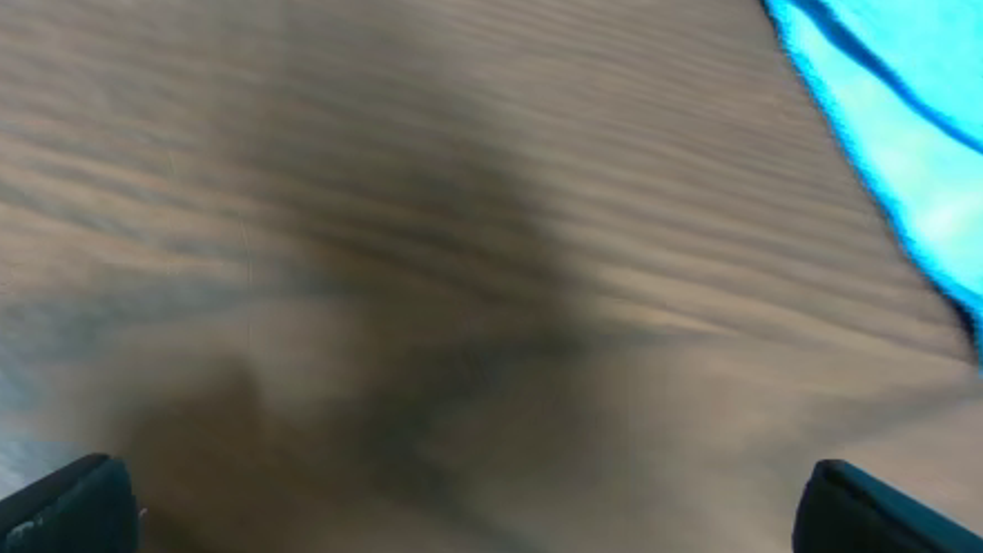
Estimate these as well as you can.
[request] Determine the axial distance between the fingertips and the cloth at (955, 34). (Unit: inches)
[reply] 8.2 in.
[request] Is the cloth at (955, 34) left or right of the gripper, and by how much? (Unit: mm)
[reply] 189 mm right.
